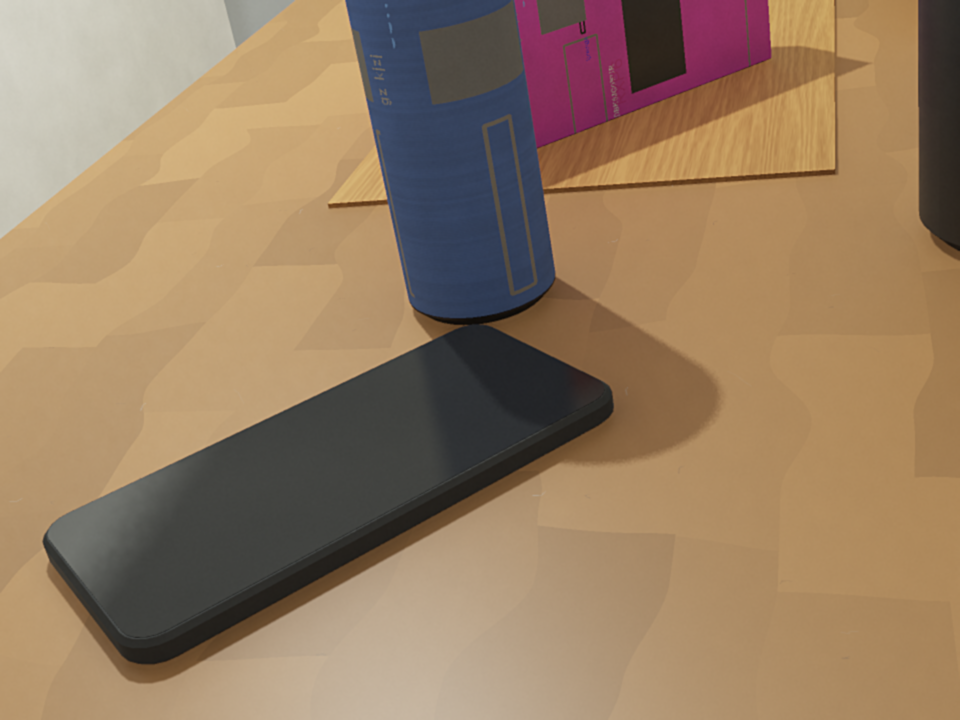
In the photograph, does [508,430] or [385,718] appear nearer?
[385,718]

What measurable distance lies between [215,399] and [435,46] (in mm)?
135

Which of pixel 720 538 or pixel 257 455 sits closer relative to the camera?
pixel 720 538

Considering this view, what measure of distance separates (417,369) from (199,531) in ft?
0.301

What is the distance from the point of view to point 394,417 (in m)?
0.383

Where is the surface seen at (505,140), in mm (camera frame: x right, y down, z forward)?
(8, -70, 416)

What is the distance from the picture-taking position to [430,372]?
403mm

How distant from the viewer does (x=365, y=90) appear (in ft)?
1.379

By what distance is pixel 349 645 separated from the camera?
30.9cm

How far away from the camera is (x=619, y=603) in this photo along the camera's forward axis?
12.05 inches

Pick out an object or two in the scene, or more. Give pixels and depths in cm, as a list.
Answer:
- phone [315, 487]: 35.7 cm

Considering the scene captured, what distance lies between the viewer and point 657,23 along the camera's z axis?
595 millimetres

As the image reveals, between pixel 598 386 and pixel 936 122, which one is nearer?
pixel 598 386

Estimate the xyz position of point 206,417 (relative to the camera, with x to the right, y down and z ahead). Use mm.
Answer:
(-88, 19, 419)

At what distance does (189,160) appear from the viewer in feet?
2.164

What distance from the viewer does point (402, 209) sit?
43.0 cm

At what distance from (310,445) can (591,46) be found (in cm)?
27.9
